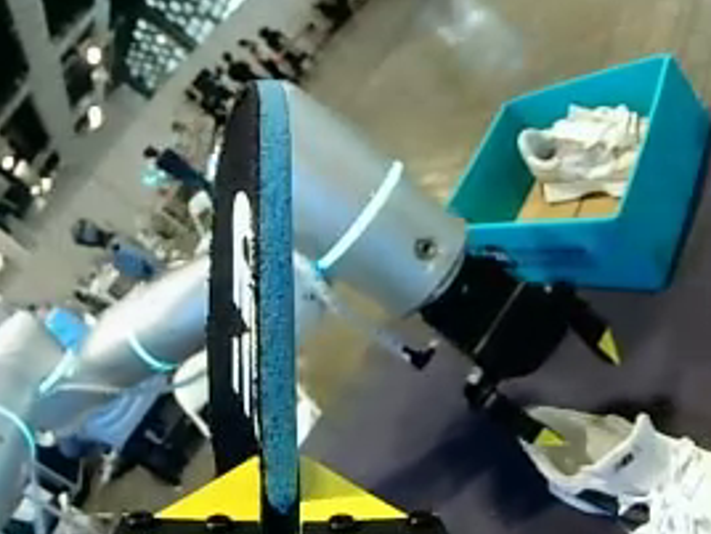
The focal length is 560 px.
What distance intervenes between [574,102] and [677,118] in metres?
0.220

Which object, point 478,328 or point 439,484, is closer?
point 478,328

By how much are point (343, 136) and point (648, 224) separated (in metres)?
0.428

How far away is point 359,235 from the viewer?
15.08 inches

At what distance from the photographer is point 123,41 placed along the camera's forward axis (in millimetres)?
6985

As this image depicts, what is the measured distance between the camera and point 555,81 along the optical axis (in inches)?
111.89

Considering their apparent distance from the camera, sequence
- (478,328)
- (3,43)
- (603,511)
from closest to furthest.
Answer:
(478,328), (603,511), (3,43)

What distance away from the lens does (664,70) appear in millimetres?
643

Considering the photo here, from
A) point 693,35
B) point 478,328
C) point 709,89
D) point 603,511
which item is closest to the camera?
point 478,328

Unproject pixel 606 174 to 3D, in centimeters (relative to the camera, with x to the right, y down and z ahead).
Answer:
(38.1, -13.6, 77.5)

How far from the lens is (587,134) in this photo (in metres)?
0.766

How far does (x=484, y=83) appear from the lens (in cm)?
357.8

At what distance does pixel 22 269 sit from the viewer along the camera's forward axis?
6.332 m

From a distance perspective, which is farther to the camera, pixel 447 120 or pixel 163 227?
pixel 163 227

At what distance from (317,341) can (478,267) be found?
9.269 feet

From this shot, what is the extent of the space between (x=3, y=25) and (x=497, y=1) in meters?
6.123

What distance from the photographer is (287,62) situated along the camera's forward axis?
7.159 m

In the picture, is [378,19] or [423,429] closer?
[423,429]

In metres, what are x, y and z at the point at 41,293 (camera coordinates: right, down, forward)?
(-4.041, 0.364, 6.402)

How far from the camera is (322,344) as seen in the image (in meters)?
3.144

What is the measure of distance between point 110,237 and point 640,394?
341.8 centimetres

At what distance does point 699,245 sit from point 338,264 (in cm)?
50.8

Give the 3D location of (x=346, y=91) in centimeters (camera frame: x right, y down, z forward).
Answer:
(-7.9, -201.6, 623.0)
